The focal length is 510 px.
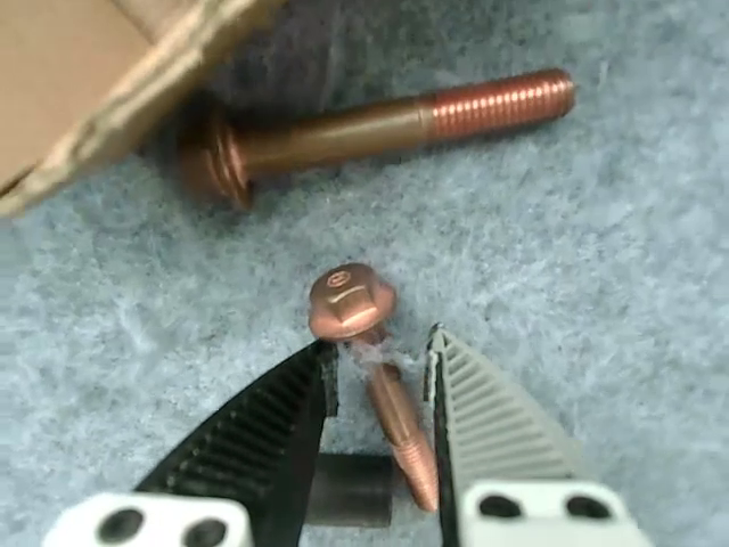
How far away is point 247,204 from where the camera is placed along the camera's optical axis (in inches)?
4.11

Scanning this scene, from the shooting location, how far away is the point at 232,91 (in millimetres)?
105

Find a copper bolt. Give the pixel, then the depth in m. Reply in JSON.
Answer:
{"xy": [354, 301], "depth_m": 0.107}

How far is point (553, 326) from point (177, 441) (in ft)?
0.344

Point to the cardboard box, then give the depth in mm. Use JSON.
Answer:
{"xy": [68, 103], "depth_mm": 80}

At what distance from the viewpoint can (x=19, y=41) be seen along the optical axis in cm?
7.8

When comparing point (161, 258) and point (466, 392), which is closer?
point (466, 392)

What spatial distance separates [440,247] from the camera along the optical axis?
4.62 inches

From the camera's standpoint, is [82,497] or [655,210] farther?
[82,497]

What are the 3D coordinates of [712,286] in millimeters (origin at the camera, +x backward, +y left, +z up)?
(-119, -80, -3)

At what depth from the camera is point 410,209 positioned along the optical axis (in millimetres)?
114

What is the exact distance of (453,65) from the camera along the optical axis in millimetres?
102

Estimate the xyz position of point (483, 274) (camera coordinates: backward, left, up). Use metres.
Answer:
(-0.119, -0.028, 0.000)

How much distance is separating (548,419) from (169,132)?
94 mm

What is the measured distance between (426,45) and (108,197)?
7.6 centimetres

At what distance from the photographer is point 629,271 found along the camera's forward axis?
0.386ft

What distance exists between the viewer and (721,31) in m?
0.097

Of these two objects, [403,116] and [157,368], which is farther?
[157,368]

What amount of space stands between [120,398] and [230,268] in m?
0.051
